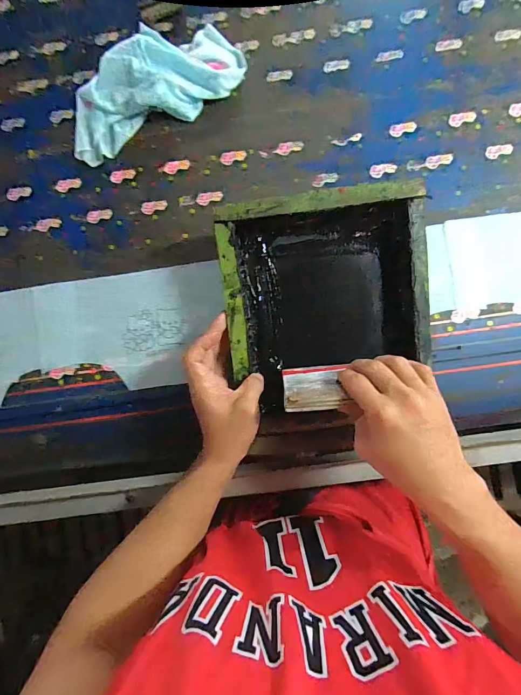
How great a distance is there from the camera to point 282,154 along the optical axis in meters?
0.48

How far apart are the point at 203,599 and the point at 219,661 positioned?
0.05m

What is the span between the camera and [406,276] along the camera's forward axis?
1.369ft

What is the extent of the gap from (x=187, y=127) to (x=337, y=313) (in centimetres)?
32.8

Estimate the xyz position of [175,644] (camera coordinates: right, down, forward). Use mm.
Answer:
(-57, 200, 243)

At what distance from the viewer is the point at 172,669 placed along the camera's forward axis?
0.22 meters

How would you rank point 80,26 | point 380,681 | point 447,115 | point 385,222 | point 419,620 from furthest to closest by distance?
1. point 80,26
2. point 447,115
3. point 385,222
4. point 419,620
5. point 380,681

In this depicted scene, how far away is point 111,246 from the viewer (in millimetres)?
493

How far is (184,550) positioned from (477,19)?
73.9cm

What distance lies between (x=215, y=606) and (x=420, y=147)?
554 mm

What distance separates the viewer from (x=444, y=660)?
0.24 metres

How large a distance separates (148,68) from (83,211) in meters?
0.20

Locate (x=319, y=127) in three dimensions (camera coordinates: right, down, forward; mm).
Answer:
(79, -294, 482)

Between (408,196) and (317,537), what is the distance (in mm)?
378

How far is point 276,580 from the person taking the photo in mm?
323

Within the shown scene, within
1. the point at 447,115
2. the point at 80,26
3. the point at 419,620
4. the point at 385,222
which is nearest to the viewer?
the point at 419,620

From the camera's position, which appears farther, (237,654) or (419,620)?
(419,620)

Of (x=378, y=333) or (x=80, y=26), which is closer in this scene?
(x=378, y=333)

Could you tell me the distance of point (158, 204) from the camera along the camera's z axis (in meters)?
0.49

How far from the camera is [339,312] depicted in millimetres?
447

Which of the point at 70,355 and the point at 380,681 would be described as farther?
the point at 70,355

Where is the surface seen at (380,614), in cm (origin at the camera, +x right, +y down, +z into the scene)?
(9.3, 20.7, 28.0)

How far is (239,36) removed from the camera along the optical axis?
1.635ft
